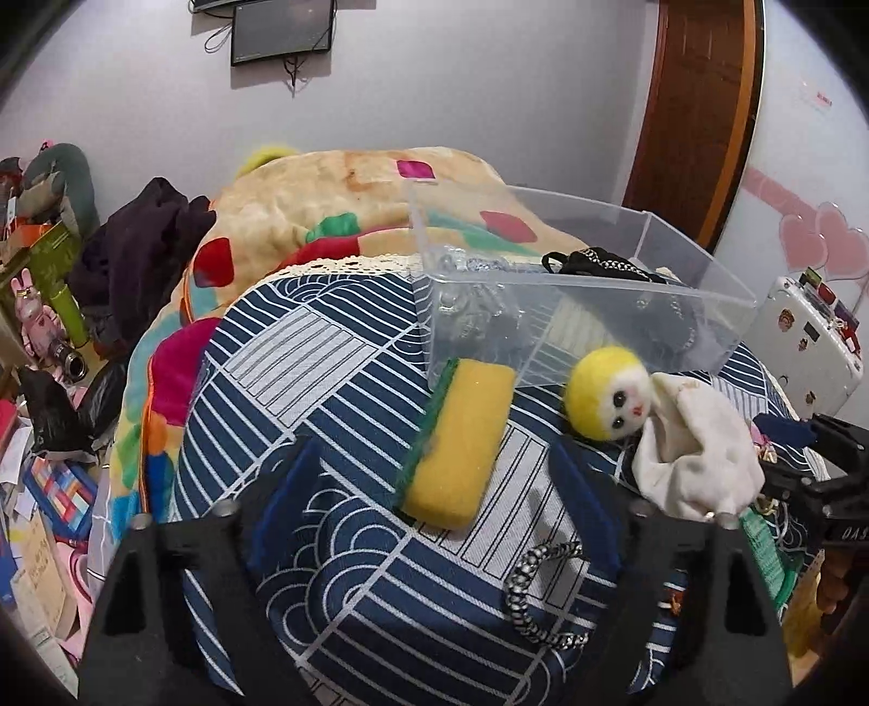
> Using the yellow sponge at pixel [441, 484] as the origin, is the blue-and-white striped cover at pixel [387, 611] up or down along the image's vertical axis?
down
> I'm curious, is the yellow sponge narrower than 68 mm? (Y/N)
Y.
